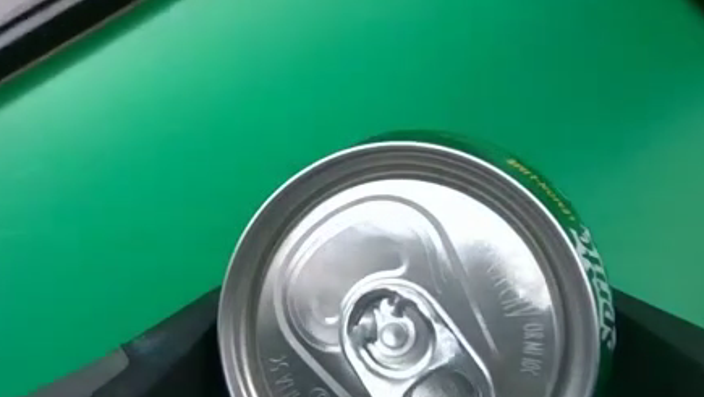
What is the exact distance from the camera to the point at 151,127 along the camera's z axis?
0.895 feet

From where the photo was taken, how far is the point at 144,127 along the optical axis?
0.897ft

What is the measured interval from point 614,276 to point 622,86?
0.091 m

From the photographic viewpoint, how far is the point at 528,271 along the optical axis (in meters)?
0.077

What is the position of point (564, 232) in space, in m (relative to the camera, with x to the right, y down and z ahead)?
(0.031, 0.005, 0.076)

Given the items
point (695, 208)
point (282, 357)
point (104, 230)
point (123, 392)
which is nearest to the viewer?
point (123, 392)

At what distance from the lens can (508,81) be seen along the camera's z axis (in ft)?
0.836

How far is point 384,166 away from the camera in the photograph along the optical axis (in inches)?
3.32

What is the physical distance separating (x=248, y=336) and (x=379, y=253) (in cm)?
2.5

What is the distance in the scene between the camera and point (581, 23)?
0.846 feet

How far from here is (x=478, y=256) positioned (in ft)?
0.258

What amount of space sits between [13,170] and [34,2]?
0.303 ft

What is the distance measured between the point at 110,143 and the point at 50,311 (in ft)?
0.287

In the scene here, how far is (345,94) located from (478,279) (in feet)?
0.649

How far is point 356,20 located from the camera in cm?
27.5

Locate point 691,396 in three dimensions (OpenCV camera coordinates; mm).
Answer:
(47, 27, 70)

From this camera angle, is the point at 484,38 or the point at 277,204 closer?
the point at 277,204

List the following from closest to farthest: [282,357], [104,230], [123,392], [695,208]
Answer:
[123,392] < [282,357] < [695,208] < [104,230]

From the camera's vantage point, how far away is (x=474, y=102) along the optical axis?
25.4 cm

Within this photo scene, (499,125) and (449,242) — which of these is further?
(499,125)

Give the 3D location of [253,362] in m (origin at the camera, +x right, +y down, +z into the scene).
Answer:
(-0.016, 0.026, 0.084)

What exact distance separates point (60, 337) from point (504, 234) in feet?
0.792
